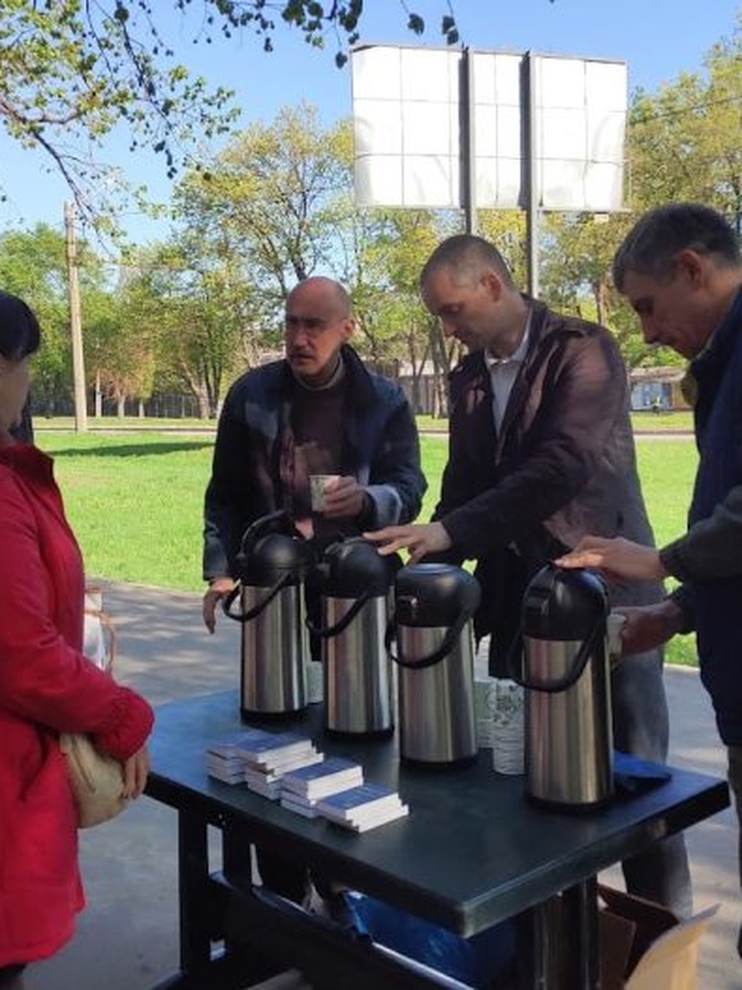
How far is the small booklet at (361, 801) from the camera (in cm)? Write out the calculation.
Edges: (317, 810), (400, 798)
Physical size across the line of sight ≈ 14.0 cm
Size in the image = √((400 - 317)² + (810 - 798)²) = 84 px
Focal length ≈ 1130 px
Distance = focal length · physical size / size in the image = 1130 · 14.0 / 84 = 188.3 cm
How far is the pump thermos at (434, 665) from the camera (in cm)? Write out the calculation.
Edges: (432, 563), (434, 768)
Physical size across the line of sight ≈ 39.0 cm
Size in the image = √((434 - 432)² + (768 - 563)²) = 205 px
Distance = focal length · physical size / size in the image = 1130 · 39.0 / 205 = 215.0 cm
